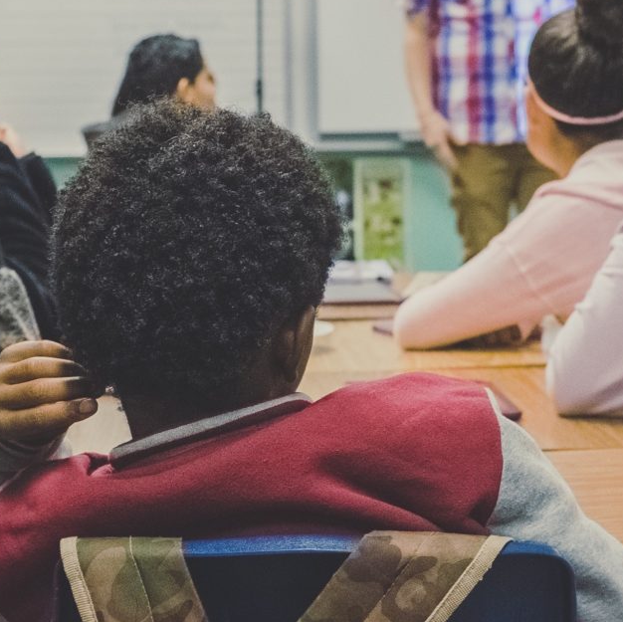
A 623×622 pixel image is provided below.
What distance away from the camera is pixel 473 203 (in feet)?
14.0

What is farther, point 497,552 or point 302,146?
point 302,146

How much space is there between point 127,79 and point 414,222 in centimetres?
188

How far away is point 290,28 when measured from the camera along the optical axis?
14.3ft

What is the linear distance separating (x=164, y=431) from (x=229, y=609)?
0.13 m

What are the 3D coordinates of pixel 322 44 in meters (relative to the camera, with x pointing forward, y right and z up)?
(4.36, 0.04, 0.82)

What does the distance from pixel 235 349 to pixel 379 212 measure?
3.59m

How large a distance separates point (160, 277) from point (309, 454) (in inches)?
5.6

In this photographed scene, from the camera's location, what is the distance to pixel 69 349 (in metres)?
1.00

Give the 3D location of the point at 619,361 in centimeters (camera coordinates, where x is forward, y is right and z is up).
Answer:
(161, 34, -6)

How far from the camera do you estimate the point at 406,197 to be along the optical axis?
4.47 m

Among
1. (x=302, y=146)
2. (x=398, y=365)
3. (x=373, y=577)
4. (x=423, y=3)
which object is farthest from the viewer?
(x=423, y=3)

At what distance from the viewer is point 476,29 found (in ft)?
13.9

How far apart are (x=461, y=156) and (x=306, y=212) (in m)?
3.40

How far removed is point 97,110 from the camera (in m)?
4.30

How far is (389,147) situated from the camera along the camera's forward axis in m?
4.42

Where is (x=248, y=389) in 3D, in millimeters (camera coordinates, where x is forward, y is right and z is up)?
(940, -42, -52)

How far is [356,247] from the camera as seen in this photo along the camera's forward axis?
4.44 meters

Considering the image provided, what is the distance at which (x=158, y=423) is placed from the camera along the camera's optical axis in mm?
953

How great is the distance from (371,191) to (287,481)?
3637 mm

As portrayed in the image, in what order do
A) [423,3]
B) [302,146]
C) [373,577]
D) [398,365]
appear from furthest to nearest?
[423,3] → [398,365] → [302,146] → [373,577]

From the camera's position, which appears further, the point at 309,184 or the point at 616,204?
the point at 616,204

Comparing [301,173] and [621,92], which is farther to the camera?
[621,92]
